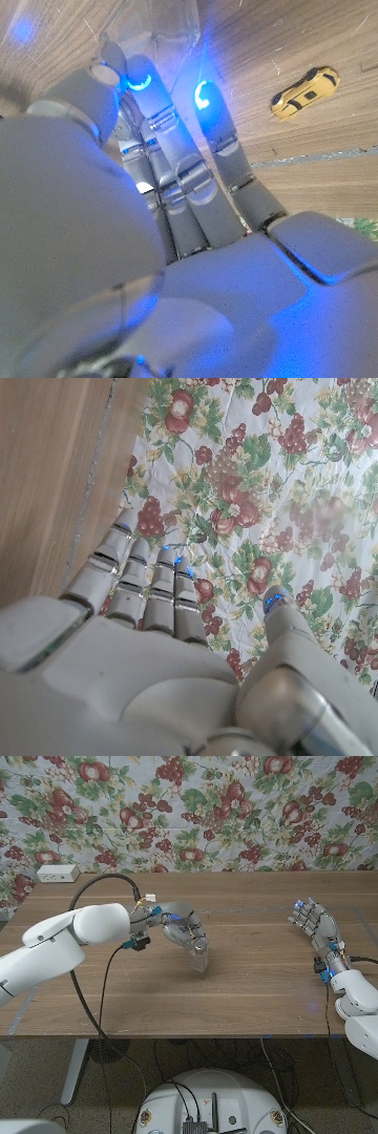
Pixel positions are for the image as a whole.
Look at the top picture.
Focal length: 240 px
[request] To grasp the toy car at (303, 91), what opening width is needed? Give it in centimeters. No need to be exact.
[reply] Roughly 3 centimeters.
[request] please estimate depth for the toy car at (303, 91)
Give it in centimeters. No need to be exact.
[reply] Depth: 24 centimeters.
